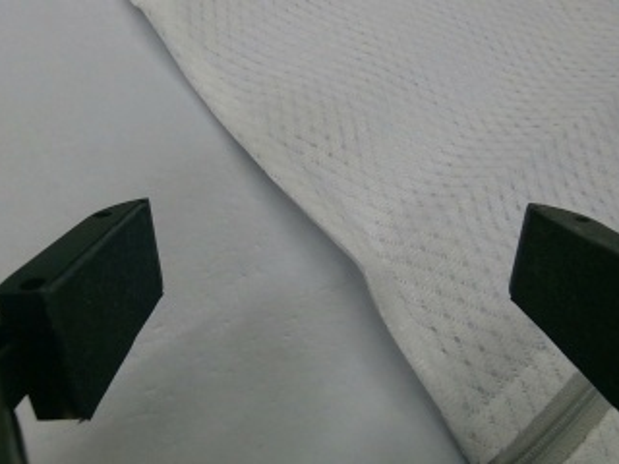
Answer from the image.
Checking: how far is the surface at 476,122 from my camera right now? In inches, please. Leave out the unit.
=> 7.2
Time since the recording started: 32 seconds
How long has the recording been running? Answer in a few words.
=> 32 seconds
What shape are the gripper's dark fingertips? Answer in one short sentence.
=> They are blocky, with roughly rectangular faces.
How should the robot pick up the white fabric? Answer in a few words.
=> Pinch its edge gently and lift.
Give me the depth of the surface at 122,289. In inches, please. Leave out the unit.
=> 3.3
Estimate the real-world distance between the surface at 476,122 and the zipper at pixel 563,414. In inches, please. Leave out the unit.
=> 4.6
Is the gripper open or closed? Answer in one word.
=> Open
